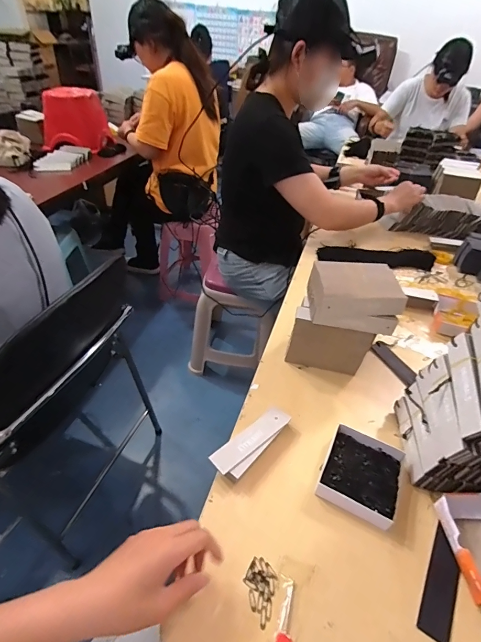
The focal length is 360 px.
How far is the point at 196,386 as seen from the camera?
1504mm

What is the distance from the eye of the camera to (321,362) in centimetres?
63.7

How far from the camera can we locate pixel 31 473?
1.12 m

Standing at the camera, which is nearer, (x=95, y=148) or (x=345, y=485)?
(x=345, y=485)

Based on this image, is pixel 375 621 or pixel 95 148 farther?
pixel 95 148

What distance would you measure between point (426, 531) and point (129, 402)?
1141 mm

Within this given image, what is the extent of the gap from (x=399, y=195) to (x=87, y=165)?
118.8cm

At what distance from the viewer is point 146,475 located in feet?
3.96

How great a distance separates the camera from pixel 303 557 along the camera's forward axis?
0.41 m

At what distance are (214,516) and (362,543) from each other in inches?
7.06

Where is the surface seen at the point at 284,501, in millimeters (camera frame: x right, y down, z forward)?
(57, 231, 460)

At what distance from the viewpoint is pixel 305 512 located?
0.45 metres

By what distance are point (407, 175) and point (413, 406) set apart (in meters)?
1.09

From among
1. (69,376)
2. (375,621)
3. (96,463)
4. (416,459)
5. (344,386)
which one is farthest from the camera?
(96,463)

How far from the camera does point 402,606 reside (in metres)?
0.38

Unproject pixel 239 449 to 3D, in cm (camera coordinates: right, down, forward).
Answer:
(-0.1, 17.4, 48.6)

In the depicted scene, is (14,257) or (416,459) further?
(14,257)

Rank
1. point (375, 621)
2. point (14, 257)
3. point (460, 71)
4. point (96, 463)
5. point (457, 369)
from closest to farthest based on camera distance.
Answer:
point (375, 621) < point (457, 369) < point (14, 257) < point (96, 463) < point (460, 71)

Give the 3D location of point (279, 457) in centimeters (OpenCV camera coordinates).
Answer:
(5.5, 19.3, 50.6)

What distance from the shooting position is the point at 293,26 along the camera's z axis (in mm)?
840

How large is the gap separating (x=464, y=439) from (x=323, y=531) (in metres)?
0.20

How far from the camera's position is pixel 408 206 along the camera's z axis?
1.04 metres

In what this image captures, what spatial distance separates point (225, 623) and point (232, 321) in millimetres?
1435
